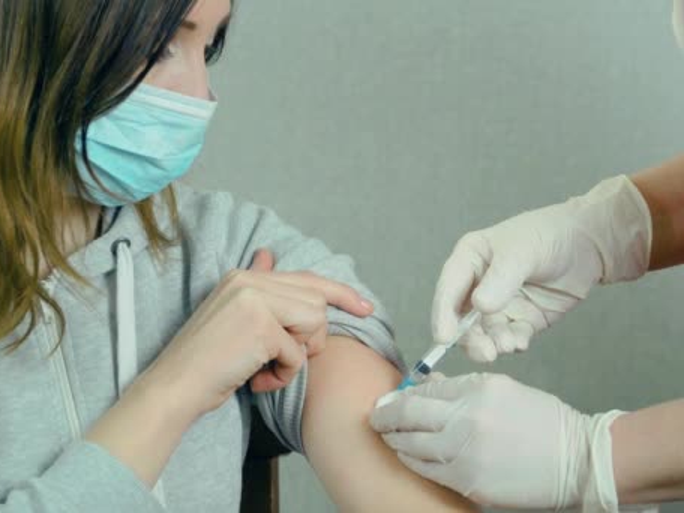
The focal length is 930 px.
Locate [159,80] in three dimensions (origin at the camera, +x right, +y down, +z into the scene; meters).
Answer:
(-0.21, -0.20, 1.06)

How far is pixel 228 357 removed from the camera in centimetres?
101

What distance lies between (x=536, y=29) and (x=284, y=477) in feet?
3.79

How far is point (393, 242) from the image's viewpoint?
206 centimetres

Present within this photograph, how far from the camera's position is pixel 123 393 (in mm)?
1054

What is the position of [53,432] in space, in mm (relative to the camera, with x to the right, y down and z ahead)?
(-318, 194, 1031)

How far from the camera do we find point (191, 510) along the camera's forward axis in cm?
110

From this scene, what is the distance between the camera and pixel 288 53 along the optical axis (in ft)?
6.58

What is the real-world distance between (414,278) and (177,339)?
1.09 m

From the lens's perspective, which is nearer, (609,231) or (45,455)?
(45,455)

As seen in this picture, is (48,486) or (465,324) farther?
(465,324)

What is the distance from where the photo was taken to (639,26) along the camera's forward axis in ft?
6.04

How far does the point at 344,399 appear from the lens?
3.68 ft

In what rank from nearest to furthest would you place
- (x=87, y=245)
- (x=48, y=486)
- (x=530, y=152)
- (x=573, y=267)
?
1. (x=48, y=486)
2. (x=87, y=245)
3. (x=573, y=267)
4. (x=530, y=152)

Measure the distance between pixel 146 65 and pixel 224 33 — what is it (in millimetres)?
191

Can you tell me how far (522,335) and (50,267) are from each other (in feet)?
2.08

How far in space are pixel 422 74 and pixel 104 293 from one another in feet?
3.41

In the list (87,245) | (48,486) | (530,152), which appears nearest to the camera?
(48,486)

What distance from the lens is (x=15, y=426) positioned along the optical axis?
40.1 inches

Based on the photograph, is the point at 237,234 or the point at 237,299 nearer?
the point at 237,299

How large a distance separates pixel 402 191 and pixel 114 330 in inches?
40.6

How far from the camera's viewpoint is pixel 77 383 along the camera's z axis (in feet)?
3.46

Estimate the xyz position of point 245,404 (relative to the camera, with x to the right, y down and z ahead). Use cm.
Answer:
(-12, 19, 119)
